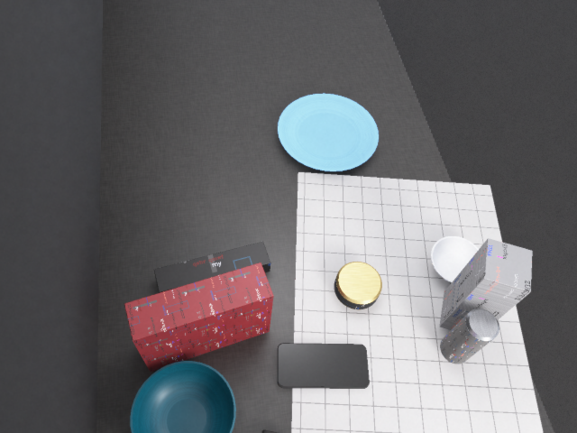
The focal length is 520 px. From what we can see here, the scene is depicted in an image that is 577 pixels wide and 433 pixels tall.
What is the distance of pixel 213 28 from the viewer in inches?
52.18

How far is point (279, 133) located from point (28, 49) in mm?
557

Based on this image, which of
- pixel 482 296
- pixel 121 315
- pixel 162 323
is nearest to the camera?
pixel 162 323

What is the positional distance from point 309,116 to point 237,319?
55.6cm

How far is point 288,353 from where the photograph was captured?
34.94 inches

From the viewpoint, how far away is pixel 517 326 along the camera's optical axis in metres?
0.954

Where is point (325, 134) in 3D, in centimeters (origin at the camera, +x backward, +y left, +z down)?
(-115.8, -8.4, -18.3)

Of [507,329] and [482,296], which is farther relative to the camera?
[507,329]

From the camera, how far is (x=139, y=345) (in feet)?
2.454

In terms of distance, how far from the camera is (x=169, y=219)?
40.15 inches

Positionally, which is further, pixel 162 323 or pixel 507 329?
pixel 507 329

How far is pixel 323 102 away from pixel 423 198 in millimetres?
324

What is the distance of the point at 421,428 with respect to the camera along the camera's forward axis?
846 mm

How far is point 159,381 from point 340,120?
26.91 inches

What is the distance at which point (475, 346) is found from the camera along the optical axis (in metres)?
0.823

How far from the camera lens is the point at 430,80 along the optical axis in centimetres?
256.7

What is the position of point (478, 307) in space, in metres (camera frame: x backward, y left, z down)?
(-0.840, -0.308, 0.147)

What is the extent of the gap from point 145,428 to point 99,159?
55.2 centimetres

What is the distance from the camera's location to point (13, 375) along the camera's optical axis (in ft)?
1.692

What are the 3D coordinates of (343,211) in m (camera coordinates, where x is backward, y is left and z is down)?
(-1.059, -0.114, -0.010)

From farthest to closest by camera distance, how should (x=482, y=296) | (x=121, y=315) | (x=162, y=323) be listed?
(x=121, y=315)
(x=482, y=296)
(x=162, y=323)

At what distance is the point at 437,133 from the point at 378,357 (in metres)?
1.698

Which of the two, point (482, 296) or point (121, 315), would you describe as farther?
point (121, 315)
